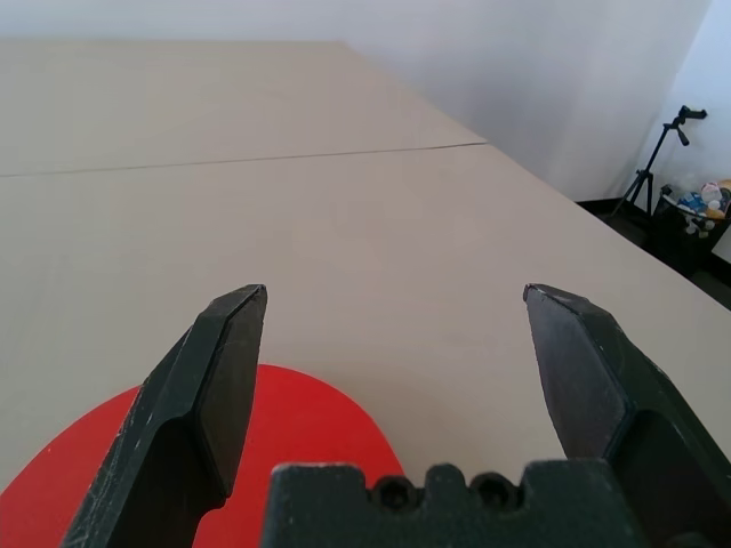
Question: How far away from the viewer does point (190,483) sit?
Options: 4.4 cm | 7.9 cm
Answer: 7.9 cm

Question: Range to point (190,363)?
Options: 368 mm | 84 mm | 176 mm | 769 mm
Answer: 84 mm

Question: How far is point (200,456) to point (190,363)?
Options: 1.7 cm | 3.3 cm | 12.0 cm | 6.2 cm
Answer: 1.7 cm

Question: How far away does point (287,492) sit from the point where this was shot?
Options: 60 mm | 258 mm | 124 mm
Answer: 60 mm

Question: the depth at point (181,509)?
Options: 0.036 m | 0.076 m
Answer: 0.076 m

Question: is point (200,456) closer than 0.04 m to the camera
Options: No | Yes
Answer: No

